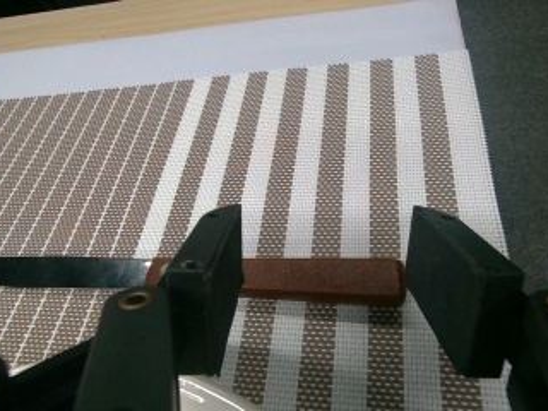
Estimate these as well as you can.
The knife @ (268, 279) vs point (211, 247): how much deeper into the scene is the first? It's 4.5 cm farther away.
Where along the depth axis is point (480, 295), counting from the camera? Its depth is about 6.8 cm.
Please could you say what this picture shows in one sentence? A black gripper is positioned over a brown-handled knife resting on a striped woven mat.
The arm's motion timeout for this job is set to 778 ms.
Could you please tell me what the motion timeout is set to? 778 ms
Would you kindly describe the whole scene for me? A knife with a reddish-brown handle lies across a brown and white striped woven mat, with black gripper fingers in the foreground. Part of a shiny, rounded, pale object shows at the bottom edge. Behind the mat are a plain white surface and a light wood strip, with a dark grey area to the right.
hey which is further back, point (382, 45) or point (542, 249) It's point (542, 249).
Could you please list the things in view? Knife, striped placemat, shiny rounded object, black gripper fingers
